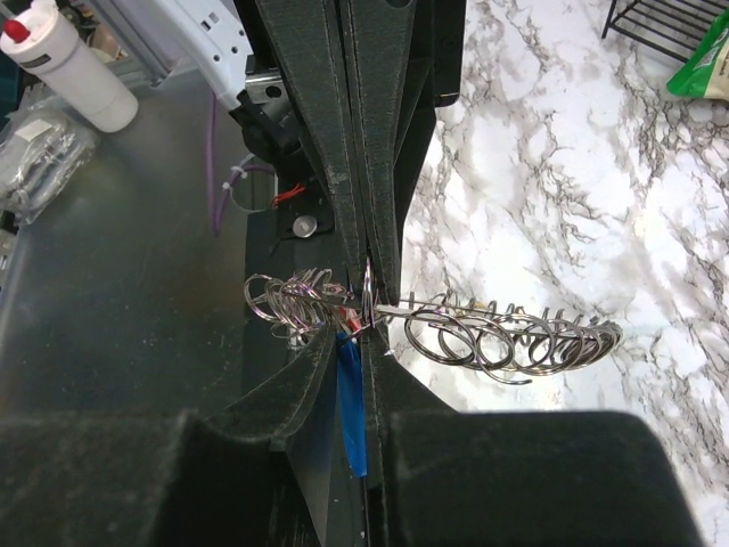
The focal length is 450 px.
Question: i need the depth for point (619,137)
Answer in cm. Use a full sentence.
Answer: The depth of point (619,137) is 48.3 centimetres.

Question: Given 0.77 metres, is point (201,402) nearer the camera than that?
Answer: yes

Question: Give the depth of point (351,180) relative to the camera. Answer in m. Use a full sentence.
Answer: Measured from the camera, point (351,180) is 0.117 metres away.

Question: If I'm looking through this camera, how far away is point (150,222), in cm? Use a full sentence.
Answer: Point (150,222) appears at a camera distance of 60.3 centimetres.

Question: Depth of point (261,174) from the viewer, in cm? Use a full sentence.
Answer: The z-distance from the camera to point (261,174) is 58.8 centimetres.

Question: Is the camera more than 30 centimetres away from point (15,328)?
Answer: yes

